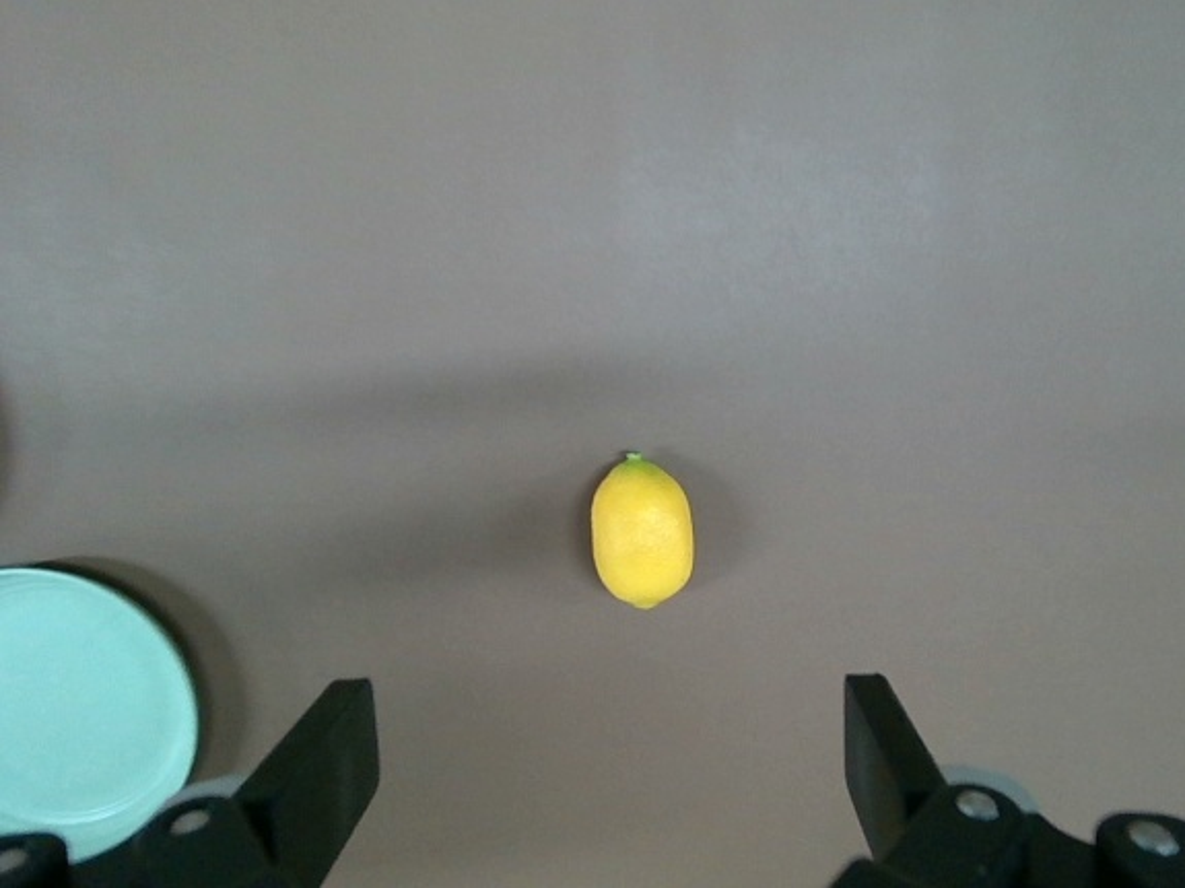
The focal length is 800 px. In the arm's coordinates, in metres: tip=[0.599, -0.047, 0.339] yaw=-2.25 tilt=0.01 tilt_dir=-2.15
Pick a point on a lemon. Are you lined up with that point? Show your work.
Lemon: pixel (644, 542)
Where the gripper would land: (638, 429)
Gap right in the picture ≈ 0.003 m
Gap up in the picture ≈ -0.059 m
Picture right, in the arm's axes = (cos(yaw), sin(yaw)) = (cos(-2.25), sin(-2.25)) = (-0.628, -0.778)
Picture up, in the arm's axes = (-sin(yaw), cos(yaw)) = (0.778, -0.628)
Move = gap right · picture right + gap up · picture up = 0.003 · (-0.628, -0.778) + (-0.059) · (0.778, -0.628) = (-0.048, 0.035) m
New position = tip + move = (0.599, -0.047) + (-0.048, 0.035) = (0.551, -0.012) m
Distance to move = √((-0.048)² + 0.035²) = 0.059 m
Lined up (within 0.02 m)? 0.059 ≥ 0.02, so no
